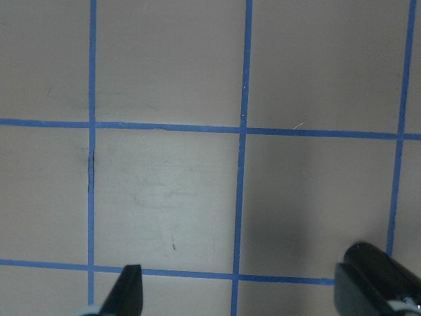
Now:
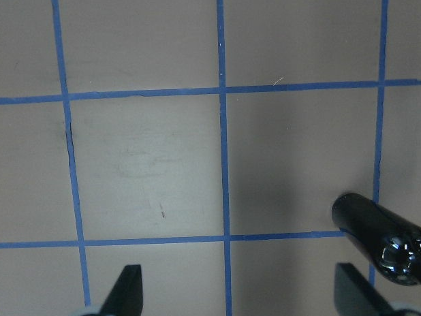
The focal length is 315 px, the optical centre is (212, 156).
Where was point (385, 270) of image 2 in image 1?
out of view
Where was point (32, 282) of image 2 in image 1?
[38, 302]
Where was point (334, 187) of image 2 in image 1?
[348, 235]
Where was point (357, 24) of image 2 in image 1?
[379, 78]
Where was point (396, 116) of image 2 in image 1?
[413, 169]
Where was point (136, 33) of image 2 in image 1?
[165, 70]
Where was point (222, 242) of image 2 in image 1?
[230, 281]
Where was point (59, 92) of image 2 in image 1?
[87, 120]
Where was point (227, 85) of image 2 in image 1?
[247, 126]
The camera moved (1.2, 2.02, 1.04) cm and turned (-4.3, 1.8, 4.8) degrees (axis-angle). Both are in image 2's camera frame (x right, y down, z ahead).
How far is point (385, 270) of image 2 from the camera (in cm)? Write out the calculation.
Same point in image 1: out of view, so can't triangulate
Estimated depth ≈ 35.4 cm
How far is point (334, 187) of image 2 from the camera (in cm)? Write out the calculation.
Same point in image 1: (348, 235)
Lens distortion: small
With the camera's turn undone = (348, 235) rotated by (4.3, -1.8, -4.8) degrees = (340, 199)
Parallax in y = 199 - 187 = 12 px
Pixels from centre = 199 - 156 = 43 px
Depth = (focal length * move down - pixels from centre * move ahead) / parallax = (315 * 2.02 - 43 * 1.04) / 12 = (636.3 - 44.72) / 12 = 591.58 / 12 = 49.3 cm
